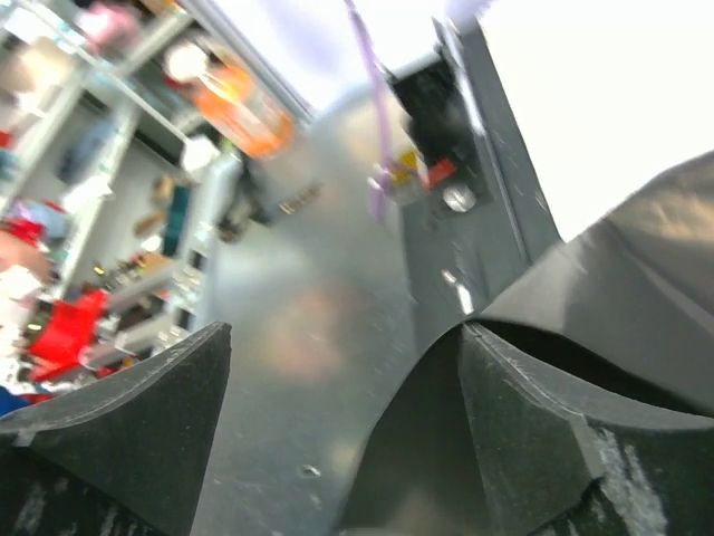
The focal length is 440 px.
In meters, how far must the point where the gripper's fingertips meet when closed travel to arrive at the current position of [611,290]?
0.284

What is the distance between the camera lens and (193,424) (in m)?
0.115

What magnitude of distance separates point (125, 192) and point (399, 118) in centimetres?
244.8

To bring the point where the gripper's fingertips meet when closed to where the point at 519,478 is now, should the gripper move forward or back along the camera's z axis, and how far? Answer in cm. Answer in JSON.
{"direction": "back", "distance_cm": 5.9}

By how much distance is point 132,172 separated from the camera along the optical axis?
264.1 centimetres

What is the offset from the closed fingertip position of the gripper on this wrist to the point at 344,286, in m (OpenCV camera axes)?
(-0.014, 0.000, 0.395)

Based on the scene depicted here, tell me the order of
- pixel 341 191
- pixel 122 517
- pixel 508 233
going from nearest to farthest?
pixel 122 517 < pixel 508 233 < pixel 341 191

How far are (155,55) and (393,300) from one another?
7.211 feet

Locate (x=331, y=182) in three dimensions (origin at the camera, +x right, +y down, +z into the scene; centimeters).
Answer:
(-4.3, -13.3, 66.5)

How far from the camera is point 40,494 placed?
0.201ft

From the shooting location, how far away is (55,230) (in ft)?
6.257

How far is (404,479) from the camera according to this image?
1.251 ft

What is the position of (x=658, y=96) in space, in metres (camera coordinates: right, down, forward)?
(0.293, -0.170, 0.424)

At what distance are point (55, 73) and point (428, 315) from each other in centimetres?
248.2

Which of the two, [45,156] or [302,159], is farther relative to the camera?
[45,156]

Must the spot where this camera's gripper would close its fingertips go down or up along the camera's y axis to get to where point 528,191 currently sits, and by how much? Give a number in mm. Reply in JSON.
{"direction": "up", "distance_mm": 103}

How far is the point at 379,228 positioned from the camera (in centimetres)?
55.8

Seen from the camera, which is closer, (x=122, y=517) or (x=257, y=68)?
(x=122, y=517)

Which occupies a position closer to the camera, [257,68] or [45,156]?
[257,68]

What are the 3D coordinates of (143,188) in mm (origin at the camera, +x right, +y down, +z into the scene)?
(-1340, -507, 2690)

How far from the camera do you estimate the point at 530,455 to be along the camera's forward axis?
0.275ft

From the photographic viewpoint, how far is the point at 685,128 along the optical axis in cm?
39.3

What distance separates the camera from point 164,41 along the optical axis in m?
1.944

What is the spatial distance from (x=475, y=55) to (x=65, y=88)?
2.298m

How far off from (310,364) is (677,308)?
0.360 m

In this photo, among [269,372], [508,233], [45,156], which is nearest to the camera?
[508,233]
